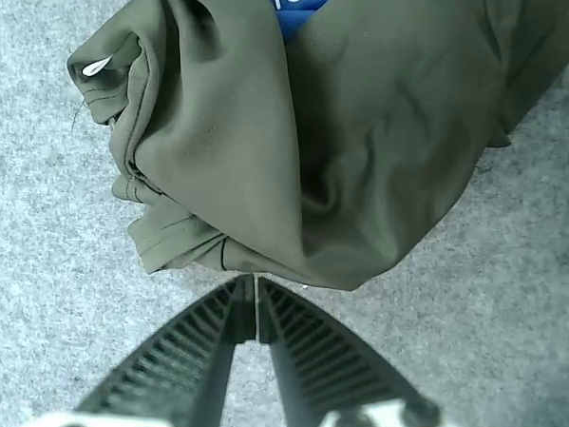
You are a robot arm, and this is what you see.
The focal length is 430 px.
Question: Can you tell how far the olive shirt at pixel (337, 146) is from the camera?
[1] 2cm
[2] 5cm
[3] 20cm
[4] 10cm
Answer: [3]

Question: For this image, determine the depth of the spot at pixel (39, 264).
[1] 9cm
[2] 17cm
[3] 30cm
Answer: [3]

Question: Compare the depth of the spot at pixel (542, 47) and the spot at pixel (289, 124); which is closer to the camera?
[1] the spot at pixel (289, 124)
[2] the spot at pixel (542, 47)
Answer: [1]

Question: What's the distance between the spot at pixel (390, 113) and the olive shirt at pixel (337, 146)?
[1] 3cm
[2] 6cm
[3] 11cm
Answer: [1]

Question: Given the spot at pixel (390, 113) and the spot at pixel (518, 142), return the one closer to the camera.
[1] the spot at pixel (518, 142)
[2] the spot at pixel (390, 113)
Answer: [2]

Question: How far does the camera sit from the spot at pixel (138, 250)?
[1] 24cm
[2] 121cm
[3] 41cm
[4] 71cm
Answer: [1]

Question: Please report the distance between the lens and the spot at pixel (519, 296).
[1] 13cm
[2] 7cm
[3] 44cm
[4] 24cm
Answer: [4]

